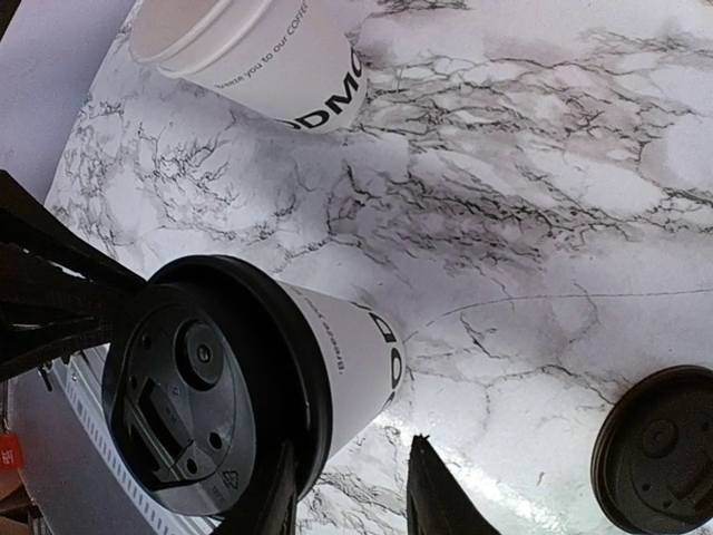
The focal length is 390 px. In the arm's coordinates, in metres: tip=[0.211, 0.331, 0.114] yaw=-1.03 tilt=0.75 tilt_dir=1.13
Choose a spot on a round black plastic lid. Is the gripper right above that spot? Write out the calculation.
Round black plastic lid: pixel (652, 461)
Where the gripper would land: (443, 391)
Offset right in the image ~ 0.106 m
Offset up in the image ~ -0.033 m
Image right, in the arm's axes = (cos(yaw), sin(yaw)) = (cos(-1.03), sin(-1.03)) = (0.515, -0.857)
Image up, in the arm's axes = (-sin(yaw), cos(yaw)) = (0.857, 0.515)
Move = offset right * image right + offset up * image up = 0.106 * (0.515, -0.857) + (-0.033) * (0.857, 0.515) = (0.026, -0.108) m
Target = tip + move = (0.211, 0.331) + (0.026, -0.108) = (0.237, 0.223) m
Length of the move = sqrt(0.026**2 + (-0.108)**2) = 0.111 m
Lined up (within 0.02 m)? 0.111 >= 0.02, so no
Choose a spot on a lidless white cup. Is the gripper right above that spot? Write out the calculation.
Lidless white cup: pixel (275, 56)
Where the gripper would land: (443, 391)
Offset right in the image ~ -0.046 m
Offset up in the image ~ 0.152 m
Image right, in the arm's axes = (cos(yaw), sin(yaw)) = (cos(-1.03), sin(-1.03)) = (0.515, -0.857)
Image up, in the arm's axes = (-sin(yaw), cos(yaw)) = (0.857, 0.515)
Move = offset right * image right + offset up * image up = -0.046 * (0.515, -0.857) + 0.152 * (0.857, 0.515) = (0.107, 0.118) m
Target = tip + move = (0.211, 0.331) + (0.107, 0.118) = (0.318, 0.449) m
Length of the move = sqrt(0.107**2 + 0.118**2) = 0.159 m
Lined up (within 0.02 m)? 0.159 >= 0.02, so no
